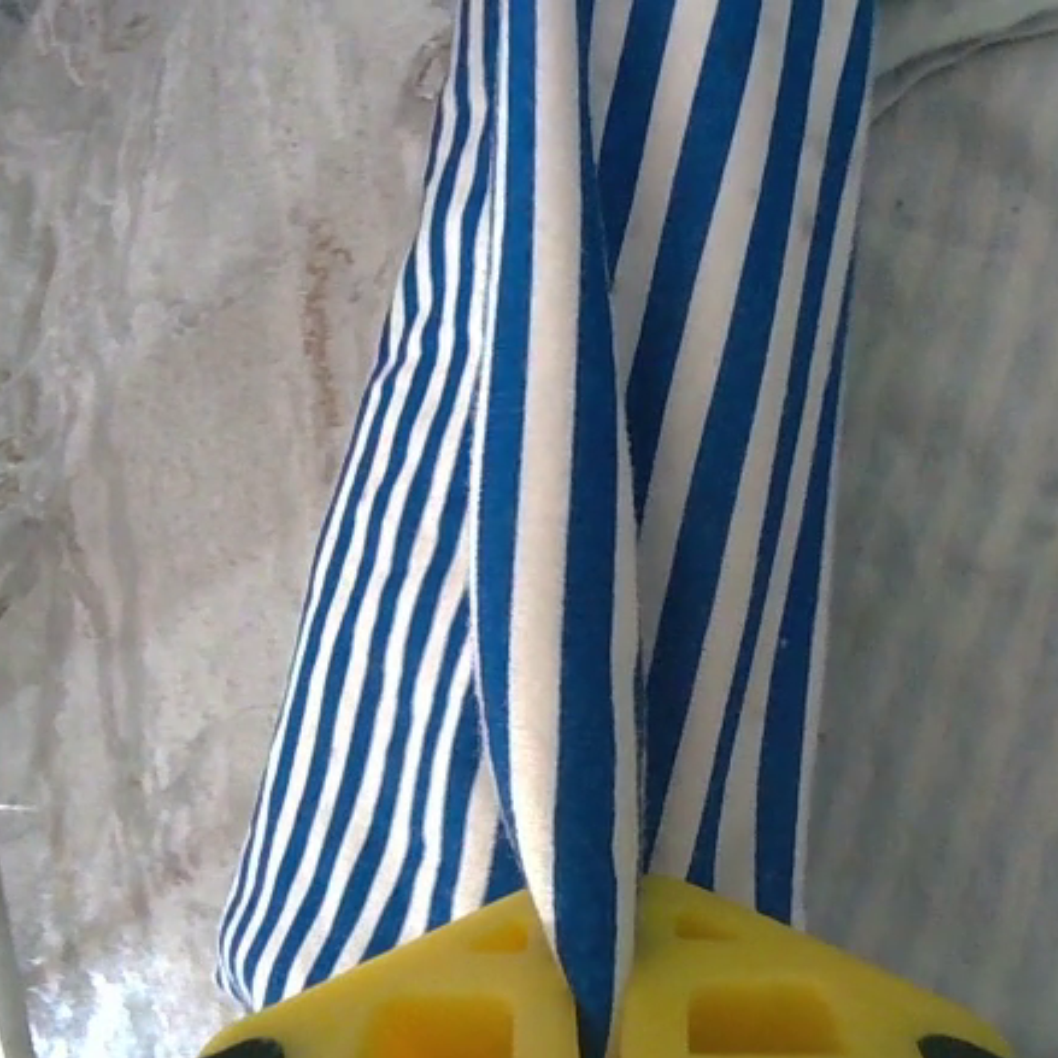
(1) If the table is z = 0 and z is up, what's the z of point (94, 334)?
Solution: roughly 0.00 metres
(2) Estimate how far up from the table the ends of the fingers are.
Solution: roughly 0.07 metres
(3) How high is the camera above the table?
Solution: roughly 0.15 metres
